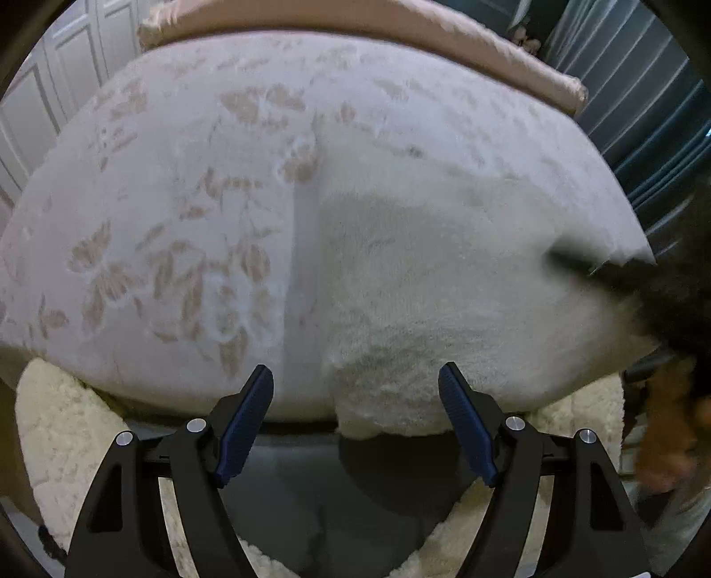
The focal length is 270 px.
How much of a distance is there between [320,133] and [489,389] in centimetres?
32.7

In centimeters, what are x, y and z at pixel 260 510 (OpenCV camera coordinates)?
(-7.3, 16.2, 15.3)

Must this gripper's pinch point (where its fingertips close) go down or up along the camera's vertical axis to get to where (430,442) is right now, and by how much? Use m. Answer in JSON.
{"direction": "down", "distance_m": 0.092}

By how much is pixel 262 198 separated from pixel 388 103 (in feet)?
0.943

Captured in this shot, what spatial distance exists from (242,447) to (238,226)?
0.662ft

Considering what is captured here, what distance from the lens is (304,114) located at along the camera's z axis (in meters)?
0.309

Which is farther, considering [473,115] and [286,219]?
[473,115]

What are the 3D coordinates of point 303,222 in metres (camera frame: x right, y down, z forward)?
(-0.049, -0.069, 0.243)

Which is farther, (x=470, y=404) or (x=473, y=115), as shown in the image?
(x=473, y=115)

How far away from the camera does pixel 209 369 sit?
7.19 inches

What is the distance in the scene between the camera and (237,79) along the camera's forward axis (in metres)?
0.326

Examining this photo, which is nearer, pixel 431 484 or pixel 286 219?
pixel 431 484

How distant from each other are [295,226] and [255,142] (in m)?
0.140

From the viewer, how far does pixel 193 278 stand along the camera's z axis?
7.87 inches

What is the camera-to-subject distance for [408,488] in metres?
0.187

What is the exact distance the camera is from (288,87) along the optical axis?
1.094 ft

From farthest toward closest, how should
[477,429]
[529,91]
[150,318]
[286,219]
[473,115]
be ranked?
[529,91] > [473,115] > [286,219] > [150,318] > [477,429]

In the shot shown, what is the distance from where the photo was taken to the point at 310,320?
0.212 meters

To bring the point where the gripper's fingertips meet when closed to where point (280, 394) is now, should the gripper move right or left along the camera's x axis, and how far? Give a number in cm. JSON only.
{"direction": "left", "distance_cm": 5.7}

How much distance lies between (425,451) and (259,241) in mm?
233

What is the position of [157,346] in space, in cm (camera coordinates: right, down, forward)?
(-16.0, 3.9, 17.6)

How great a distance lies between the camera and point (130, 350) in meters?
0.166

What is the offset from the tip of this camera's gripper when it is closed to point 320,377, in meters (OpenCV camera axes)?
(-0.027, 0.025, 0.070)

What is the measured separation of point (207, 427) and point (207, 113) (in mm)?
402

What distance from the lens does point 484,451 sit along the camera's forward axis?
6.6 cm

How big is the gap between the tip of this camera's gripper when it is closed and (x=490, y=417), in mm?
70

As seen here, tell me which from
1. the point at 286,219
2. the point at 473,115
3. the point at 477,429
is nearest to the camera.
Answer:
the point at 477,429
